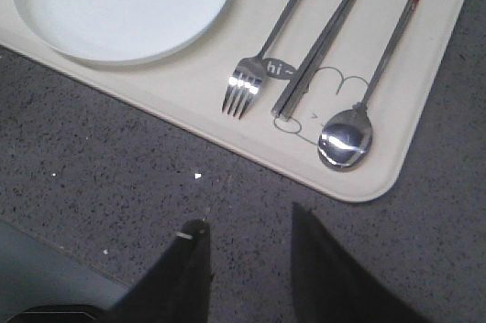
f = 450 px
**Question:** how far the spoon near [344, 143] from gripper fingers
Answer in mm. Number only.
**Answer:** 216

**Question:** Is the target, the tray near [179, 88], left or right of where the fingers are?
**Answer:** left

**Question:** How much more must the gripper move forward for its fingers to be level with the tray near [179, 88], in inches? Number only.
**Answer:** 9.5

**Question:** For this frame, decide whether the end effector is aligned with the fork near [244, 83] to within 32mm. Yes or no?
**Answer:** Yes

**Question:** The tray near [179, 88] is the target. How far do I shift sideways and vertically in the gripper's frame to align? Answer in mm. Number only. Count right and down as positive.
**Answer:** [-56, 24]

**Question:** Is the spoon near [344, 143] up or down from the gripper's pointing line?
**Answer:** down

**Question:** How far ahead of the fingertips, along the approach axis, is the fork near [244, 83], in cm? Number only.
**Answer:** 23.7

